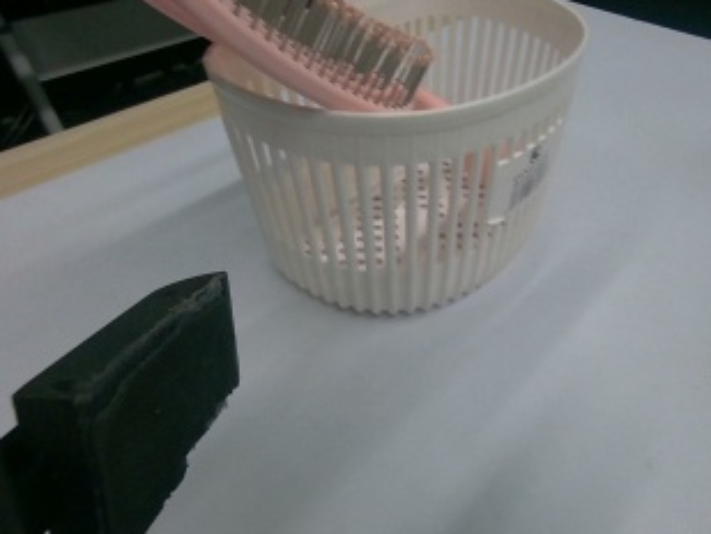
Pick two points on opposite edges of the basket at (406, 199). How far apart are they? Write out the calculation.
True span ≈ 14.2 cm
Opposite edges: (252, 206), (579, 83)
Span in pixels = sqrt((579 - 252)^2 + (206 - 83)^2) = 349 px
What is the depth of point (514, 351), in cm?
21.4
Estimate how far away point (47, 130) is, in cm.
130.2
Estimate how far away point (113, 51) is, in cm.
138.1
